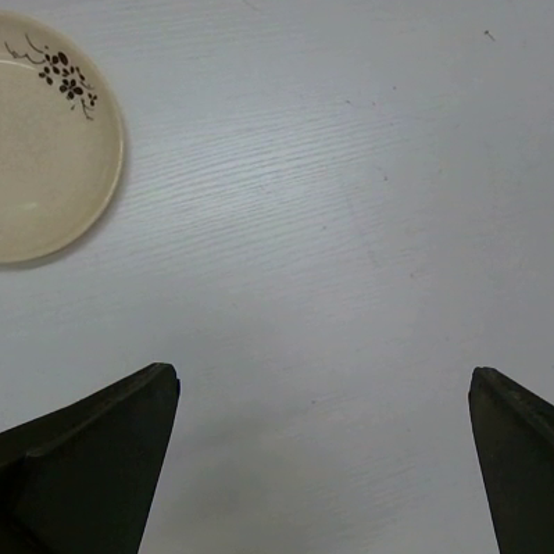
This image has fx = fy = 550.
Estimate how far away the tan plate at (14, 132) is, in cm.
33.4
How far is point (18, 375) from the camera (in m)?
0.346
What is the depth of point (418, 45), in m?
0.401
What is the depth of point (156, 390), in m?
0.136
